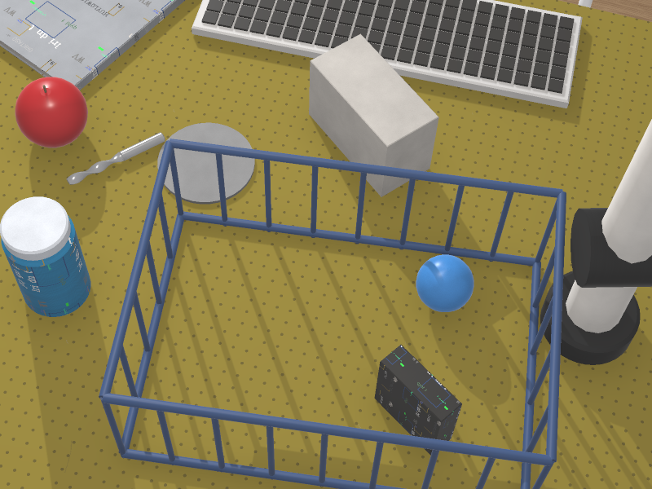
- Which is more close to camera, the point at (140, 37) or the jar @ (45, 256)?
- the jar @ (45, 256)
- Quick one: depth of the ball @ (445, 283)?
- 1.103 m
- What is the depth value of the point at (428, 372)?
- 1.021 m
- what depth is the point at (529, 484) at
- 1.047 m
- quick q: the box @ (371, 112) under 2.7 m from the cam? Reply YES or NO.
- YES
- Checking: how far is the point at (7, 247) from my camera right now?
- 1.034 m
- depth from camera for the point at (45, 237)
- 1.035 m
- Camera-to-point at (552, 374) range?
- 0.965 m
